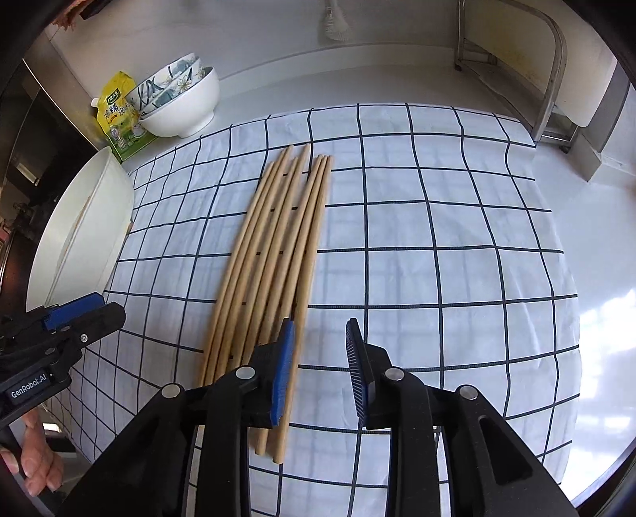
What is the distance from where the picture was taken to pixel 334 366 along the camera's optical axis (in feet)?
0.457

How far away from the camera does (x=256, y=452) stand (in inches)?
4.81

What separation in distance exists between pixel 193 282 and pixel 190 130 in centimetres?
25.6

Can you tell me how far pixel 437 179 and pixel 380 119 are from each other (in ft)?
0.245

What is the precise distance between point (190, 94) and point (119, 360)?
31.9cm

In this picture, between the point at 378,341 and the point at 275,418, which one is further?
the point at 378,341

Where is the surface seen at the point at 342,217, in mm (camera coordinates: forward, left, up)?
(177, -17, 39)

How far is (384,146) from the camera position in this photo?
0.639 ft

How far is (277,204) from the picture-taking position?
18.9 cm

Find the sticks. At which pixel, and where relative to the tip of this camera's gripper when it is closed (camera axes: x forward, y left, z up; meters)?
(270, 255), offset (0.042, 0.035, 0.048)

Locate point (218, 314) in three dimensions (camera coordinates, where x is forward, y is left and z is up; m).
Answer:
(0.164, 0.072, -0.031)

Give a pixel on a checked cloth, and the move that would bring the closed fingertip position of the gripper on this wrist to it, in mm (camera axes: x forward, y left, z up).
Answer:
[437,223], offset (29, -84, 71)

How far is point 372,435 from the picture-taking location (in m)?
0.118

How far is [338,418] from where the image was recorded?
0.414 ft

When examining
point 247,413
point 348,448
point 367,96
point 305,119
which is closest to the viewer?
point 247,413

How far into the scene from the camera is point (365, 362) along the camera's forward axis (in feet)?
0.274

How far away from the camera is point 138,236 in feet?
0.747

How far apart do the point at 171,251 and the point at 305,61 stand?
13.32 inches
